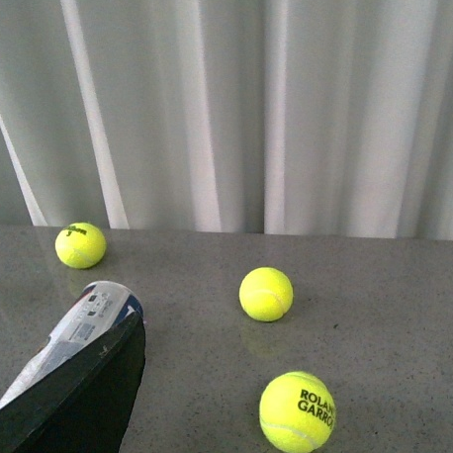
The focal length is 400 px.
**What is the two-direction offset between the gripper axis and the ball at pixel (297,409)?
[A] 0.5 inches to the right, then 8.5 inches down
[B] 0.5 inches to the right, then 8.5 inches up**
[A]

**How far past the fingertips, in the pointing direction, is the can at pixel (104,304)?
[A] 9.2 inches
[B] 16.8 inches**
[A]

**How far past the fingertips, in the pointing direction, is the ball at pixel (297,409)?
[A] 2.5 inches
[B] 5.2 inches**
[B]

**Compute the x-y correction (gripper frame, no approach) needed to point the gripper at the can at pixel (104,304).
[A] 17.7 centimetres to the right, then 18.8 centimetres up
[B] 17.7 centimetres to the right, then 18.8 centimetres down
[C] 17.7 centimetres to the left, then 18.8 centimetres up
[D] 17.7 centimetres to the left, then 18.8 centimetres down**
[D]

